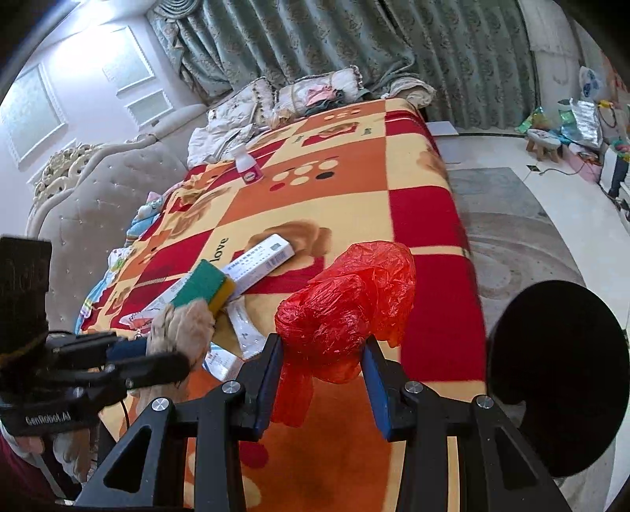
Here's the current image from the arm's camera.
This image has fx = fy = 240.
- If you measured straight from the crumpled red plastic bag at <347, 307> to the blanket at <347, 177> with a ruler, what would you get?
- 34.6 cm
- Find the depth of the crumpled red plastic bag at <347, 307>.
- 10.8 cm
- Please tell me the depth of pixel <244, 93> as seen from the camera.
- 150.8 cm
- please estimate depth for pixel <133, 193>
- 107.2 cm
